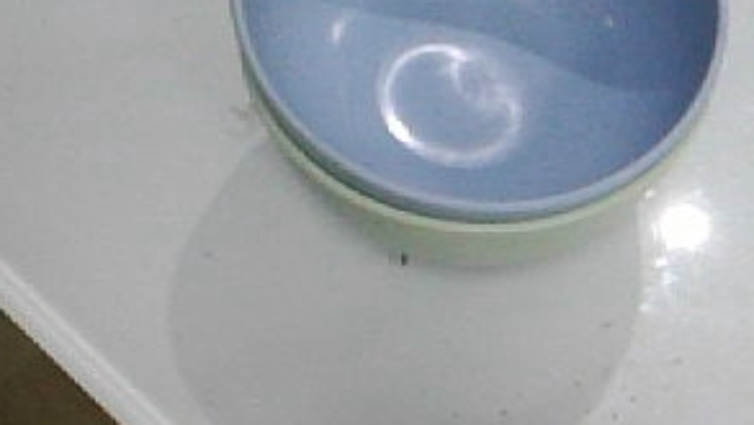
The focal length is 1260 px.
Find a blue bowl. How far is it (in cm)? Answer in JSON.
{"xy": [479, 1], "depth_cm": 40.6}
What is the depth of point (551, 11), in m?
0.402
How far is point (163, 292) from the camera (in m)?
0.381
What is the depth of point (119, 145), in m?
0.404
